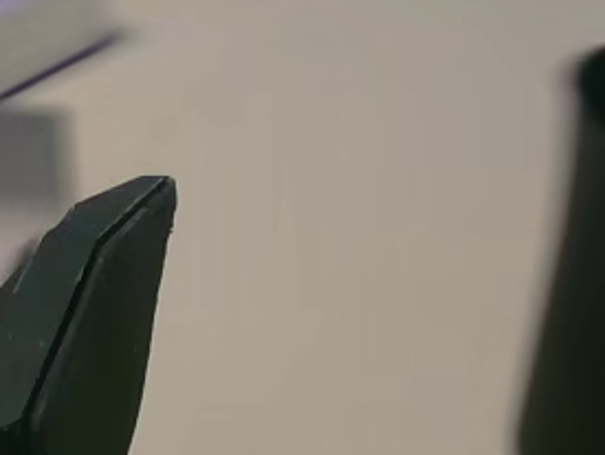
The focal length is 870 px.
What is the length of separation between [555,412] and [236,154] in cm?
19.0

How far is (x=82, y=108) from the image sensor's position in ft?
1.275

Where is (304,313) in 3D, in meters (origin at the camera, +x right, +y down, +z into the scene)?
(0.001, 0.027, 0.292)

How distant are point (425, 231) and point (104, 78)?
0.177 m

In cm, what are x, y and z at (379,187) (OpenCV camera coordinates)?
(3.2, -1.7, 35.8)

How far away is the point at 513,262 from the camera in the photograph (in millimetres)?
326

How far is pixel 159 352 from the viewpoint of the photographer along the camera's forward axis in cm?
27.2

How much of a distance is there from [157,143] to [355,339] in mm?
136

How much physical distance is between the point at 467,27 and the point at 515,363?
281 millimetres

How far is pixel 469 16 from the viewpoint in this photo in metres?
0.523

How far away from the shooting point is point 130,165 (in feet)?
1.159

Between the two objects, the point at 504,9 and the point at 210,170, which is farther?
the point at 504,9

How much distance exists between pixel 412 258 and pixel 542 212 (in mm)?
68

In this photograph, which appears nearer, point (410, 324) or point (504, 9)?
point (410, 324)

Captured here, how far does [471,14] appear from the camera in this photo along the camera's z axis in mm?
527

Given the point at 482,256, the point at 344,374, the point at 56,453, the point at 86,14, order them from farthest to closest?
1. the point at 86,14
2. the point at 482,256
3. the point at 344,374
4. the point at 56,453

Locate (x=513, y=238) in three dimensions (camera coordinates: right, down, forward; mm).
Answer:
(83, 3, 338)

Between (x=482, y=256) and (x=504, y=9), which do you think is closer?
(x=482, y=256)

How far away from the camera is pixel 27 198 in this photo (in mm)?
304

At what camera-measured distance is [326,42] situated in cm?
47.1

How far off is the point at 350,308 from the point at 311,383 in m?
0.037

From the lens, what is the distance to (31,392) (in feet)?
0.261

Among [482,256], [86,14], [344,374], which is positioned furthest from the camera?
[86,14]
